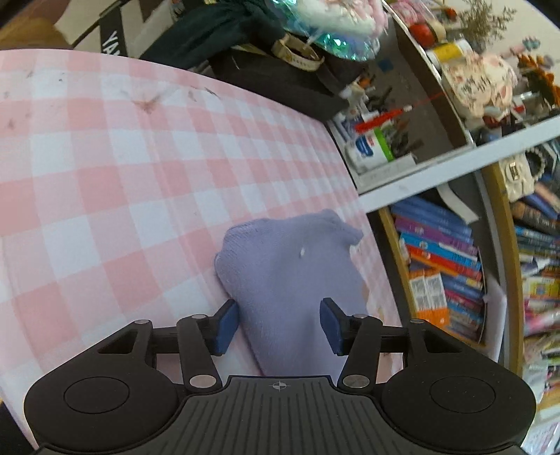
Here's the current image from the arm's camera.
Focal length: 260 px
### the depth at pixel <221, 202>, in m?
approx. 0.192 meters

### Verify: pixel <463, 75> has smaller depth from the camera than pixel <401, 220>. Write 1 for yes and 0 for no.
1

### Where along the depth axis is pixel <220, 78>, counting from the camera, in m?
approx. 0.284 meters

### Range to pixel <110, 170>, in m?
approx. 0.120 meters

